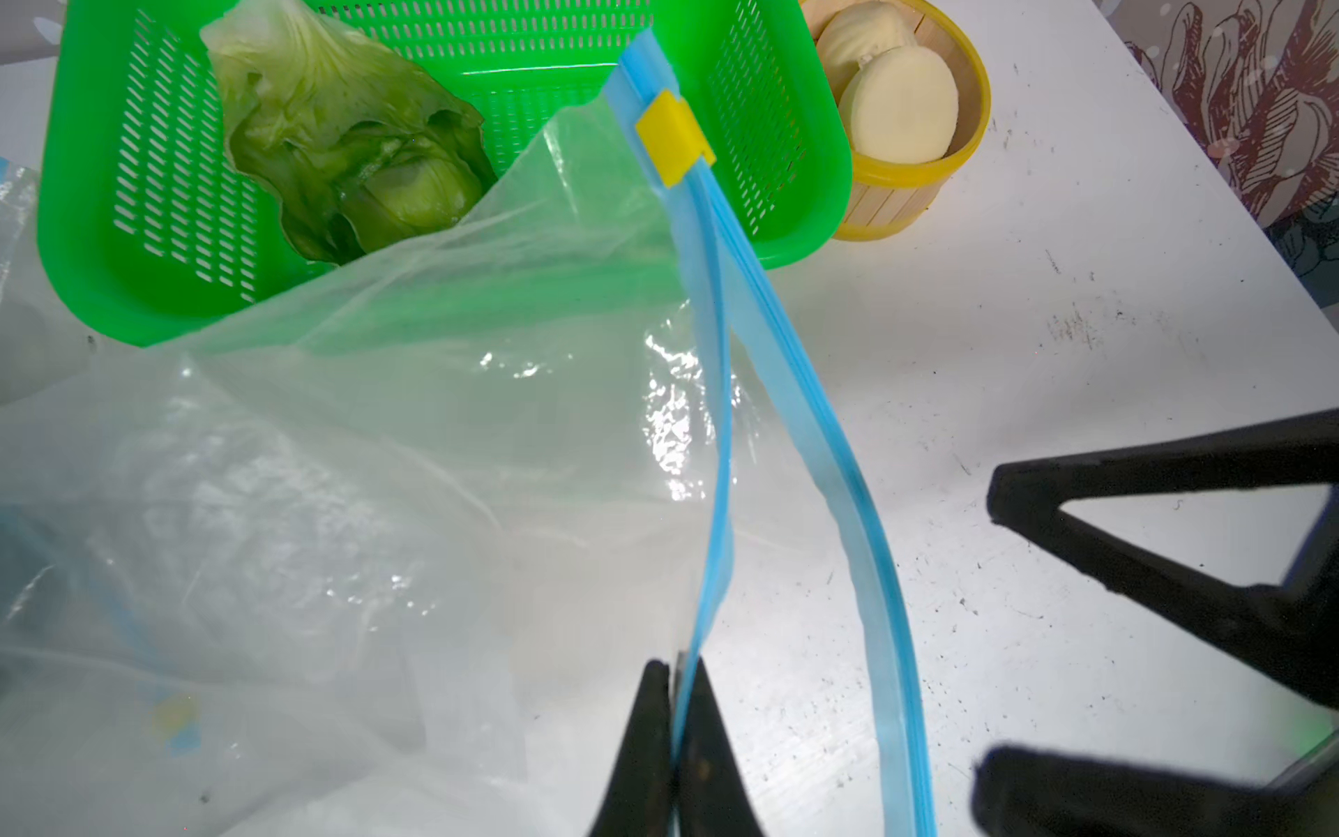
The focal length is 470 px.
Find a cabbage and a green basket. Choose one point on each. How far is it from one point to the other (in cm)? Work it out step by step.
Cabbage: pixel (346, 132), depth ≈ 22.3 cm
Green basket: pixel (160, 239), depth ≈ 23.3 cm
Gap across the image ≈ 10.9 cm
Depth gap = 23.3 - 22.3 = 1.0 cm
Total distance = √(gap across the image² + depth gap²) = √(10.9² + 1.0²) = 10.9 cm
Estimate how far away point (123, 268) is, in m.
0.210
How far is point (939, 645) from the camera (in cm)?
28.8
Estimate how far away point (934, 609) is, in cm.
29.3
